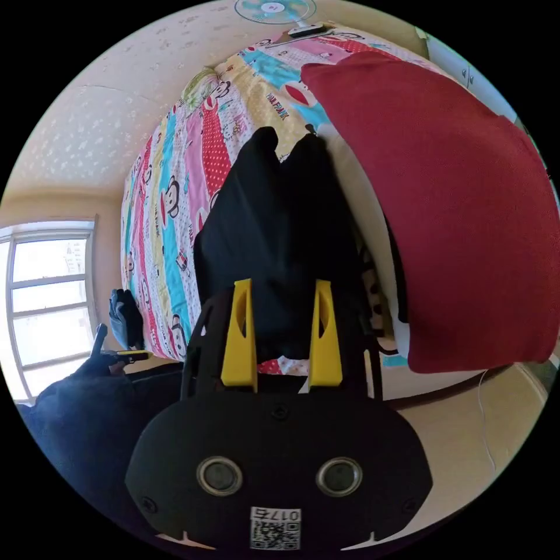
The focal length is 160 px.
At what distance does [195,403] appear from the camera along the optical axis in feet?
0.147

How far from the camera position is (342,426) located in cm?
3.9

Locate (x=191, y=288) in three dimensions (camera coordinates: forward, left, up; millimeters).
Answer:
(339, 191, -3)

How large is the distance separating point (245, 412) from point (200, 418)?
16 millimetres

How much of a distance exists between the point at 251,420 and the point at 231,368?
1.07 inches

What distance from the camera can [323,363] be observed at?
0.218ft

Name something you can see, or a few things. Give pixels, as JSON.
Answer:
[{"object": "large red cushion", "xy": [455, 205]}, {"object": "black pants", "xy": [275, 233]}, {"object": "cartoon-print bed sheet", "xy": [175, 192]}, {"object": "fan", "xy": [275, 9]}, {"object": "window", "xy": [46, 304]}]

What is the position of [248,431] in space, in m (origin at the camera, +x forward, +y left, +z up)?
(0.039, 0.009, -0.045)

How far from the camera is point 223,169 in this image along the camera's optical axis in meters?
0.249

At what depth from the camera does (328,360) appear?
6.7 cm

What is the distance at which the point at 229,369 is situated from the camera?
2.54 inches

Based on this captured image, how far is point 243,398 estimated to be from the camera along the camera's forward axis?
48 mm

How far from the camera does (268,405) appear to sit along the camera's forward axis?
0.046 m

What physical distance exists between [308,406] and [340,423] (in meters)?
0.013
